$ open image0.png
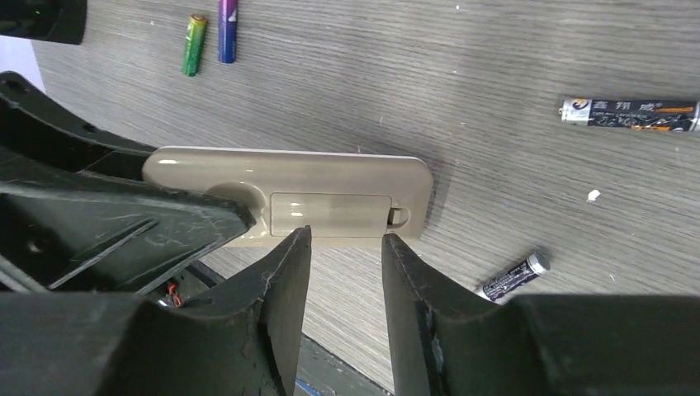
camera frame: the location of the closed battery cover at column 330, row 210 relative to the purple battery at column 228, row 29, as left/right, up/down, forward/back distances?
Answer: 6.7 cm right, 11.1 cm down and 5.5 cm back.
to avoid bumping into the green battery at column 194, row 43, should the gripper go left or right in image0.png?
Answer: Right.
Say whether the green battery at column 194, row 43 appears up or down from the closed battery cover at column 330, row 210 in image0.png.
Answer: Up.
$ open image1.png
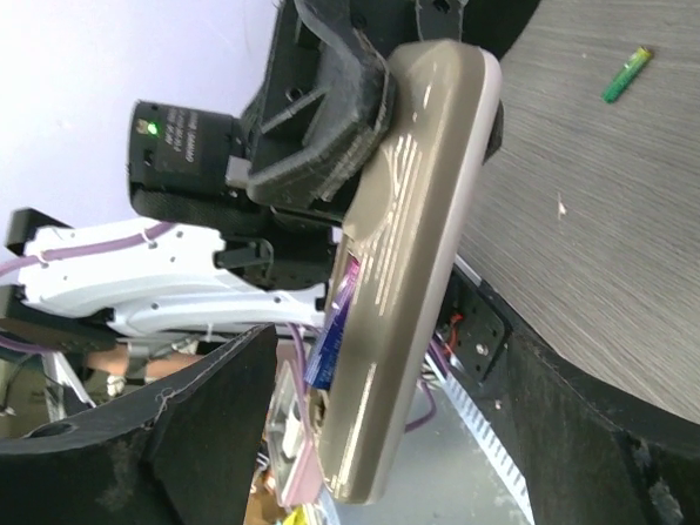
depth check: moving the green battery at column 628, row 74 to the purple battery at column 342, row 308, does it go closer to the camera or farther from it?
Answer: Closer.
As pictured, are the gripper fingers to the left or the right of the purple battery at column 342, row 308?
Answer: Right.
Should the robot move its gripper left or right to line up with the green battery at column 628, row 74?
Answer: Right.
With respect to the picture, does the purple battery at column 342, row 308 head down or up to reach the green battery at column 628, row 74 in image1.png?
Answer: Up.
